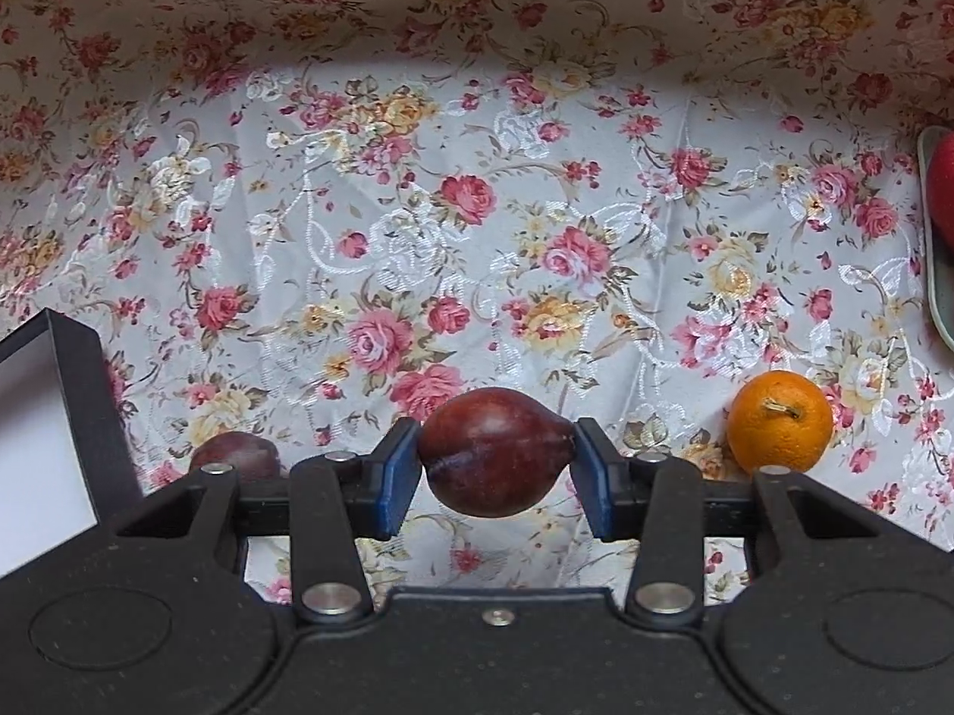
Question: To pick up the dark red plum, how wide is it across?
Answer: For the dark red plum, the width is 3.5 cm.

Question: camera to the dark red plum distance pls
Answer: The dark red plum is at a depth of 13.0 cm.

